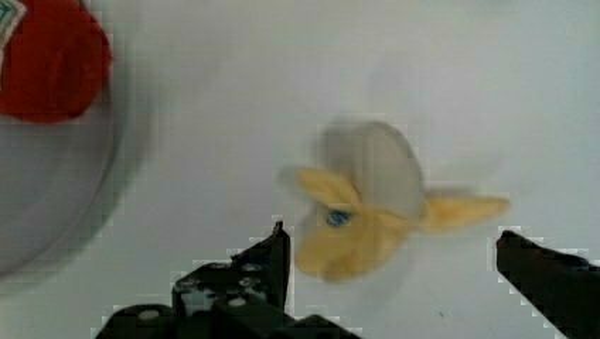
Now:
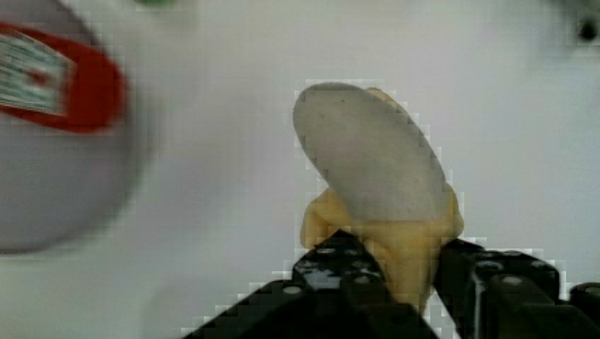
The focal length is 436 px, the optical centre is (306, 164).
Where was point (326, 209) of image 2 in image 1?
moved
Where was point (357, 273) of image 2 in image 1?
on the gripper
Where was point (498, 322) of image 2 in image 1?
on the gripper
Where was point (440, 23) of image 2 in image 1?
out of view
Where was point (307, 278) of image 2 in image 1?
on the gripper
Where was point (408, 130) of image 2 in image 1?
moved
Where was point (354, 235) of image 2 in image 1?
on the gripper
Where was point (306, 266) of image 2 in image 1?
on the gripper
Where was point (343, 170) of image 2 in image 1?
moved
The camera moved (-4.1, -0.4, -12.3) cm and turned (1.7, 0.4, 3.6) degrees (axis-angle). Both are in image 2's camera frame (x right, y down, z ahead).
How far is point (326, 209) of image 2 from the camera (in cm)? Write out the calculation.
Same point in image 1: it moved, so can't triangulate
Depth ≈ 17.0 cm
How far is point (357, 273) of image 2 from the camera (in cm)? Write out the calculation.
Same point in image 1: it moves with the camera, so can't triangulate
Depth ≈ 11.7 cm
